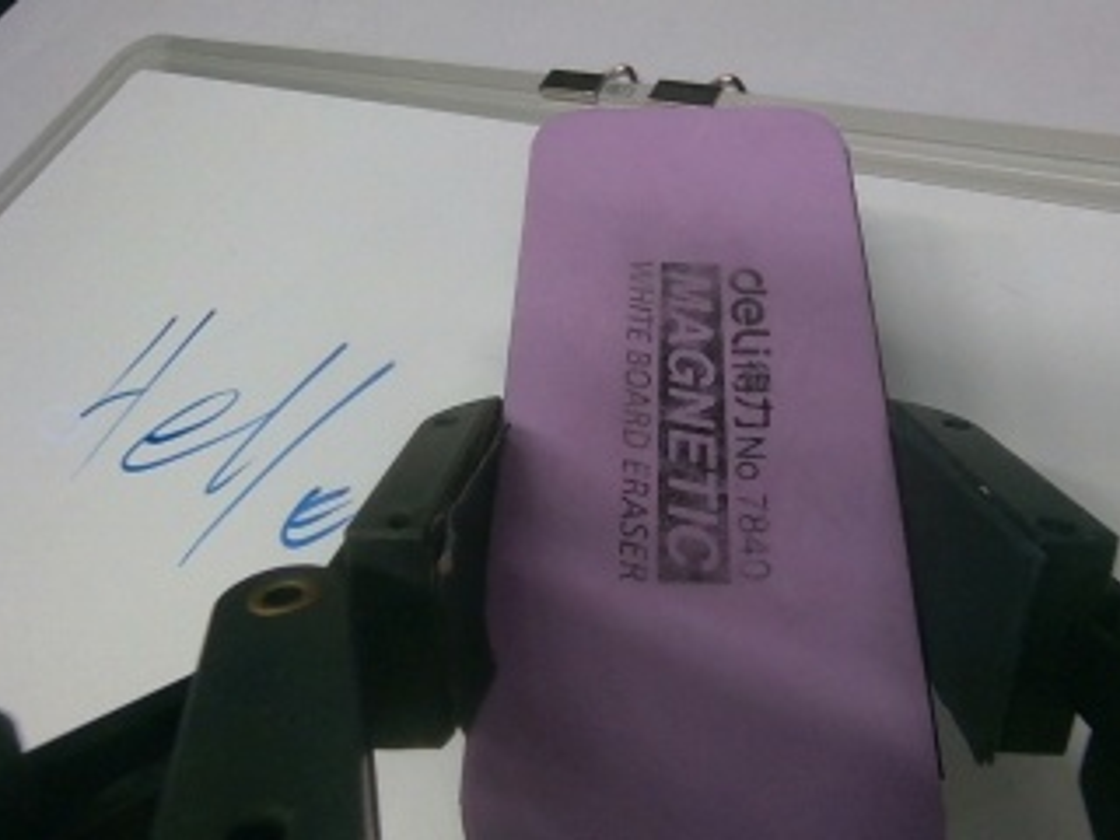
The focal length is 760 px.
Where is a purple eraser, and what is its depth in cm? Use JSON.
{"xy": [705, 708], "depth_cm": 7.8}
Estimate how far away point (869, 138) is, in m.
0.17
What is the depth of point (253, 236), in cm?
21.8
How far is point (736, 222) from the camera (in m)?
0.10
